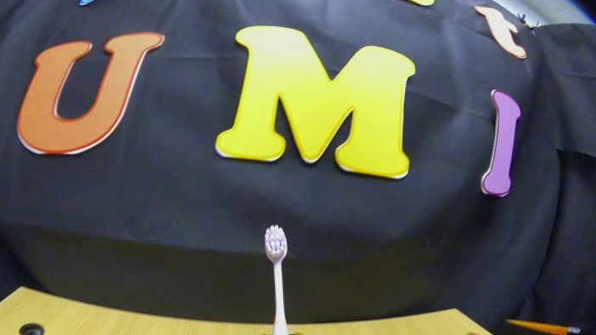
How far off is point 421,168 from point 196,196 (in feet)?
1.478

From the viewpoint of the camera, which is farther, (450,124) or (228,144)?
(450,124)

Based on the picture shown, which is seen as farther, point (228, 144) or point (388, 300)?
point (388, 300)

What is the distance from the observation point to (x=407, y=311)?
1.811 feet

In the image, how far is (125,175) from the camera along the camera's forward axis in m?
0.412

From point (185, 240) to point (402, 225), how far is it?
16.91 inches

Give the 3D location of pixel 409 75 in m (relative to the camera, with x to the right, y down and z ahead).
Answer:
(0.235, -0.237, 0.522)

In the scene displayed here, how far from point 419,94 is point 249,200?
43.1cm

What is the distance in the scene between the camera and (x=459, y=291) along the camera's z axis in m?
0.585

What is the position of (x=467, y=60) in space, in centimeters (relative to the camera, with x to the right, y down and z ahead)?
(43.6, -35.0, 56.4)

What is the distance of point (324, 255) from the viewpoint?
0.489m

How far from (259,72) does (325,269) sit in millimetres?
442

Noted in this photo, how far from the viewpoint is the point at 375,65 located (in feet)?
1.666

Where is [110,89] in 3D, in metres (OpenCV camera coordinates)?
(-0.346, -0.195, 0.414)

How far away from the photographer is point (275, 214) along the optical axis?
0.472 meters

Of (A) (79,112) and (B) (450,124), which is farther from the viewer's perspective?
(B) (450,124)

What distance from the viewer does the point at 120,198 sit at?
16.00 inches

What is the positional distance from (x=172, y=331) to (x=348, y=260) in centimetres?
38.3

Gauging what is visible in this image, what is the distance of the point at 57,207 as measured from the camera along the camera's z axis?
1.194ft

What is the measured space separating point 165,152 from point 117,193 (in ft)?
0.401

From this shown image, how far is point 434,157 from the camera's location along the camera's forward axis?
542 millimetres
